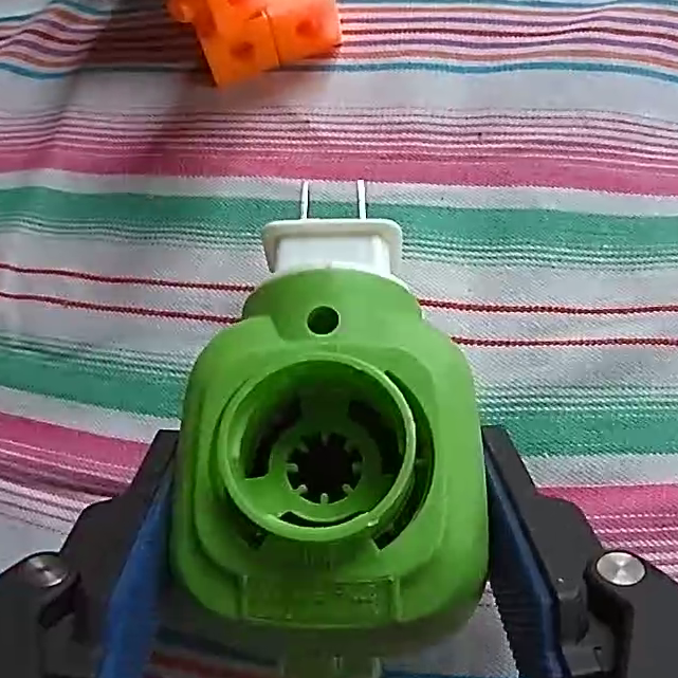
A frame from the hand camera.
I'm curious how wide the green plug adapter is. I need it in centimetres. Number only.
4.5
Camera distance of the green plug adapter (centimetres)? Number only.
9.2
